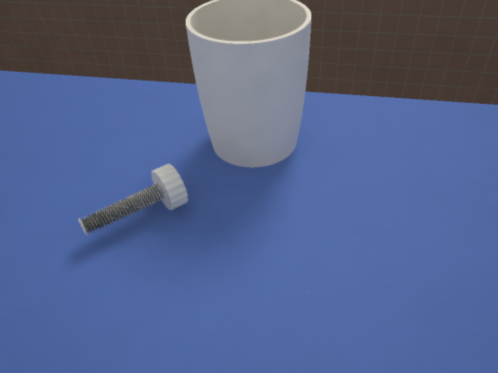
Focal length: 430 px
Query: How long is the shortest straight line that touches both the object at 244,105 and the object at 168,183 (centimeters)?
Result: 4.3 centimetres
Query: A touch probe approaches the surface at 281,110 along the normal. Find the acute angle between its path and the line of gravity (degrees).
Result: 86 degrees
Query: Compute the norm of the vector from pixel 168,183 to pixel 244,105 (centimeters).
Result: 6.9 centimetres
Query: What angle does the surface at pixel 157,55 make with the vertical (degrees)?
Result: 0 degrees
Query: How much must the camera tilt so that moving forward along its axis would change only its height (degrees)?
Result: 47 degrees
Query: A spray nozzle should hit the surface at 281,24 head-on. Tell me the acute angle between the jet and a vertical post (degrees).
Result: 89 degrees
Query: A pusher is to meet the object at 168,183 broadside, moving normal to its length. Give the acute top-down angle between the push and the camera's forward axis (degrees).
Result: 35 degrees
